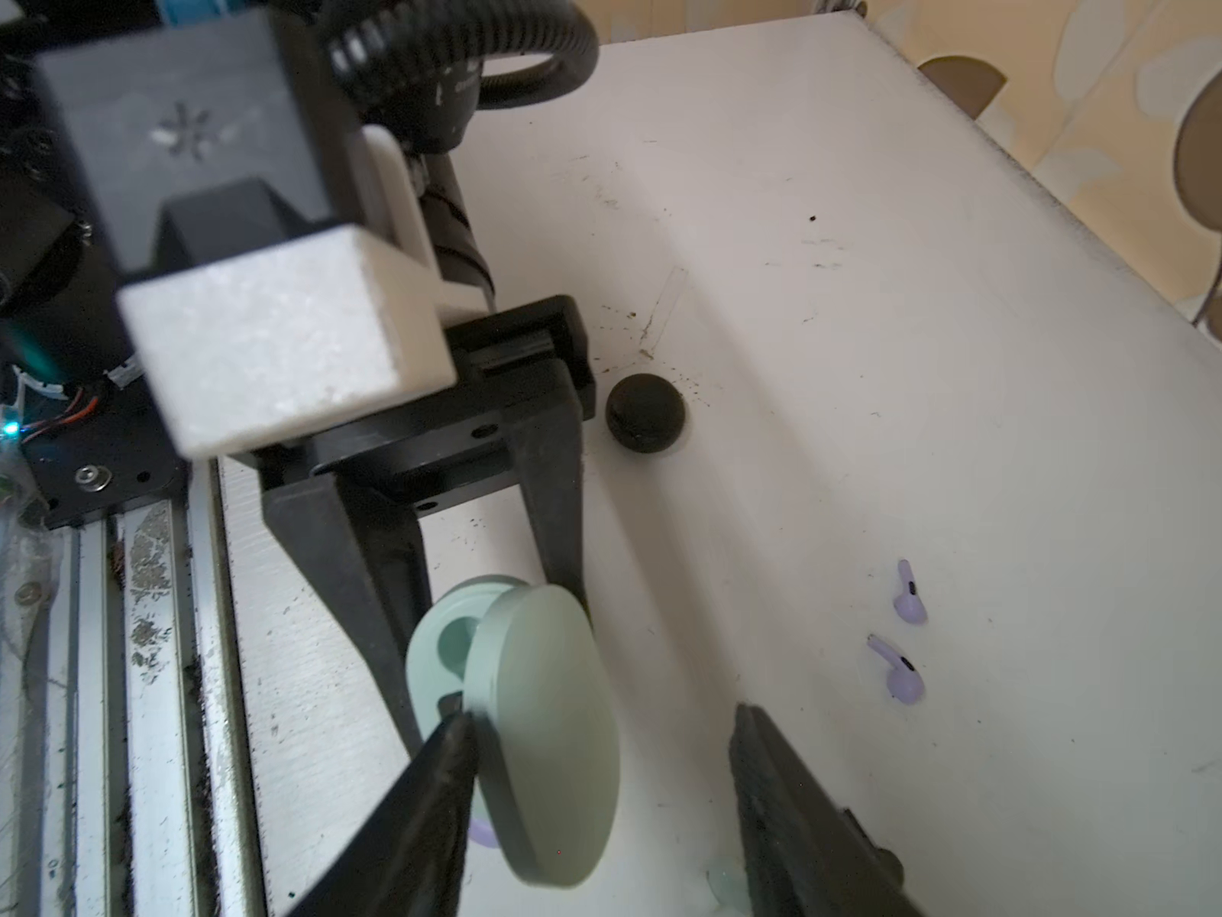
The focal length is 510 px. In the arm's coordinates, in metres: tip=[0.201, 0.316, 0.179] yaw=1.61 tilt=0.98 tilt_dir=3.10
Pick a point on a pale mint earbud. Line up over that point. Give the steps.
Pale mint earbud: pixel (726, 877)
Going straight down, the gripper lands at: (585, 740)
Gap right in the image ~ 0.076 m
Gap up in the image ~ -0.048 m
Image right, in the arm's axes = (cos(yaw), sin(yaw)) = (cos(1.61), sin(1.61)) = (-0.039, 0.999)
Image up, in the arm's axes = (-sin(yaw), cos(yaw)) = (-0.999, -0.039)
Move = gap right * image right + gap up * image up = 0.076 * (-0.039, 0.999) + (-0.048) * (-0.999, -0.039) = (0.045, 0.078) m
New position = tip + move = (0.201, 0.316) + (0.045, 0.078) = (0.246, 0.394) m
Length of the move = sqrt(0.045**2 + 0.078**2) = 0.090 m
Already lined up (within 0.02 m)? 0.090 >= 0.02, so no
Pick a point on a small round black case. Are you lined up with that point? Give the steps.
Small round black case: pixel (644, 413)
Going straight down, the gripper lands at: (585, 740)
Gap right in the image ~ 0.045 m
Gap up in the image ~ 0.162 m
Image right, in the arm's axes = (cos(yaw), sin(yaw)) = (cos(1.61), sin(1.61)) = (-0.039, 0.999)
Image up, in the arm's axes = (-sin(yaw), cos(yaw)) = (-0.999, -0.039)
Move = gap right * image right + gap up * image up = 0.045 * (-0.039, 0.999) + 0.162 * (-0.999, -0.039) = (-0.164, 0.039) m
New position = tip + move = (0.201, 0.316) + (-0.164, 0.039) = (0.037, 0.355) m
Length of the move = sqrt((-0.164)**2 + 0.039**2) = 0.169 m
Lined up (within 0.02 m)? 0.169 >= 0.02, so no
